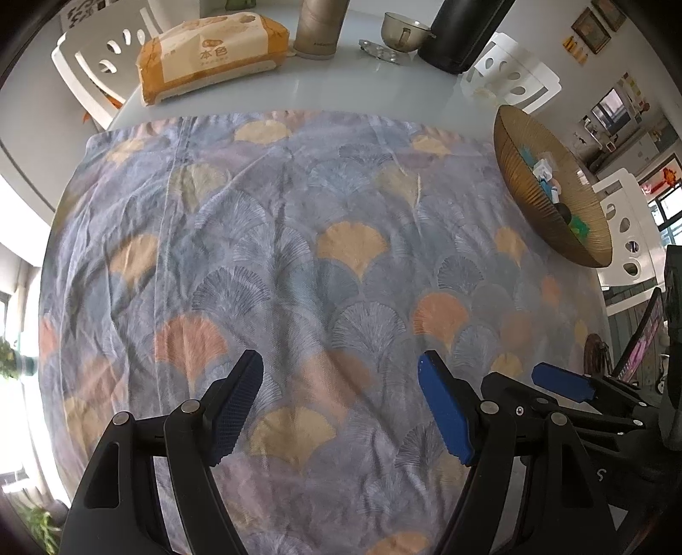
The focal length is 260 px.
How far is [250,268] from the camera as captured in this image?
0.574 feet

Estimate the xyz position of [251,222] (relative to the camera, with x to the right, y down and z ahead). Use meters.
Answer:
(-0.066, -0.048, 0.186)

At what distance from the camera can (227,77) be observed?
231mm

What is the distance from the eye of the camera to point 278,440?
0.474 feet

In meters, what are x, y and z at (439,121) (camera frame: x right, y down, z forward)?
(0.142, -0.232, 0.297)

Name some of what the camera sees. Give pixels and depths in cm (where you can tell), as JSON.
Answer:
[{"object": "black cylinder", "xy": [462, 31]}, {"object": "tan canister", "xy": [317, 28]}, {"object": "blue-grey cloth", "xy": [298, 255], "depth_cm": 18.7}, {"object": "orange tissue pack", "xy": [209, 56]}, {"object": "small glass cup", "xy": [403, 28]}]

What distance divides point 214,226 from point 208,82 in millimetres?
222

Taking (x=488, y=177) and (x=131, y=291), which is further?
(x=488, y=177)

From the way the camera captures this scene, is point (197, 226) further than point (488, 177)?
No

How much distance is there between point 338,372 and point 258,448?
0.245 feet

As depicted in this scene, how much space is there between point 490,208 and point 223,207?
0.909 feet

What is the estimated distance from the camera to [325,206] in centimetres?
20.5

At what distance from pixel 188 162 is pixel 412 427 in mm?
286

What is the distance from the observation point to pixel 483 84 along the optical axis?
0.447 m

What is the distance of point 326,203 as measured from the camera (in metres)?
0.207

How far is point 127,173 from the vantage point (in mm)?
172

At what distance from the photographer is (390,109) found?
0.277 m
